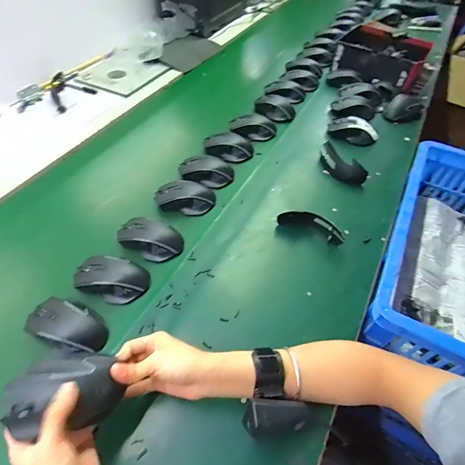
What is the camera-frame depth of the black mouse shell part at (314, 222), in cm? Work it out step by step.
Opposite edges: (277, 215), (344, 239)
Physical size parallel to the image plane ≈ 12.9 cm
Size in pixels = √((344 - 277)² + (239 - 215)²) = 71 px
Focal length ≈ 320 px
Depth = focal length · physical size / size in pixels = 320 · 12.9 / 71 = 58.1 cm
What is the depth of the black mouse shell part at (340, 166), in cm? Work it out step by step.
Opposite edges: (320, 151), (364, 182)
Physical size parallel to the image plane ≈ 11.7 cm
Size in pixels = √((364 - 320)² + (182 - 151)²) = 54 px
Depth = focal length · physical size / size in pixels = 320 · 11.7 / 54 = 69.3 cm
